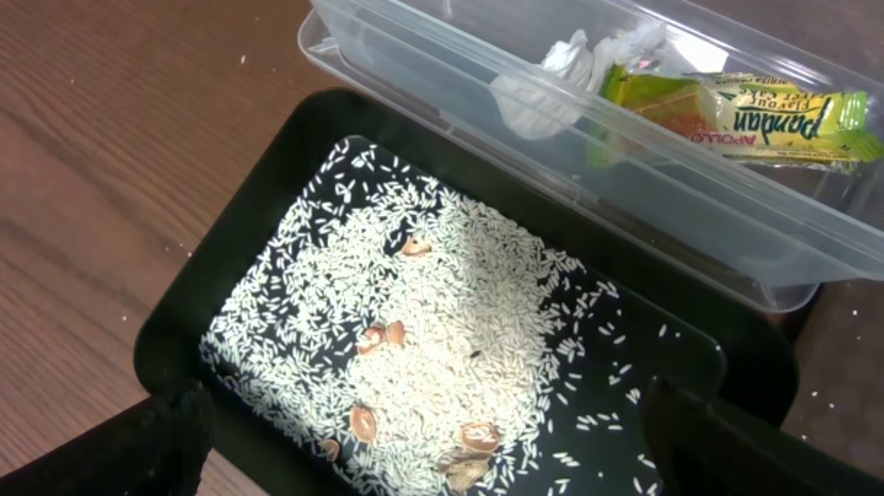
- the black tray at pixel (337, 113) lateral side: left
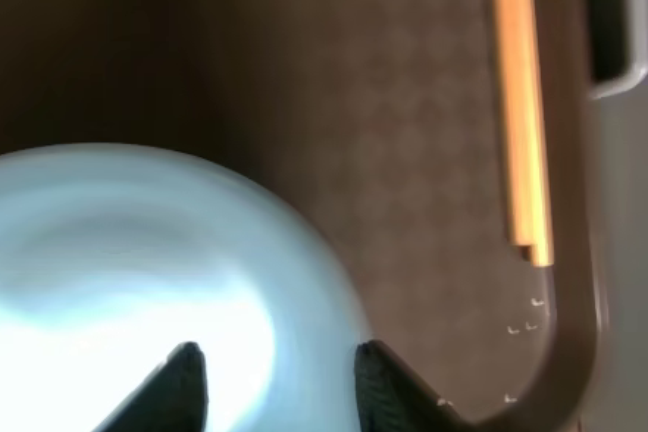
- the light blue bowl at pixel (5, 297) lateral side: left
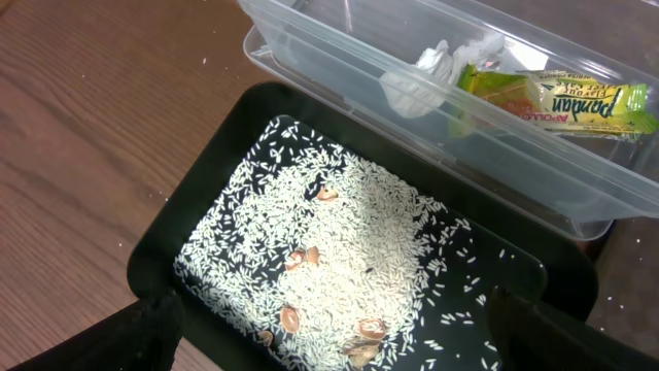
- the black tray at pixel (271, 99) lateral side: left
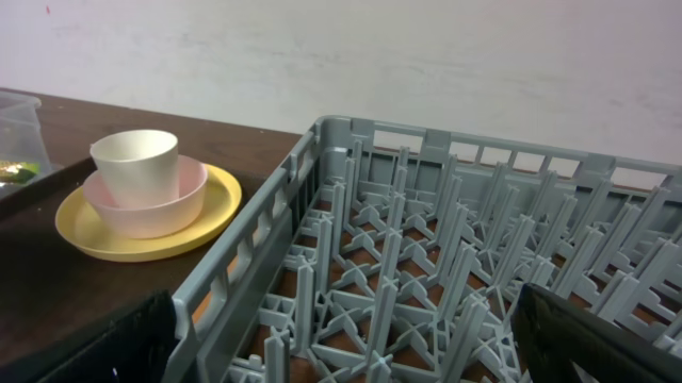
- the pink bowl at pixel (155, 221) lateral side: left
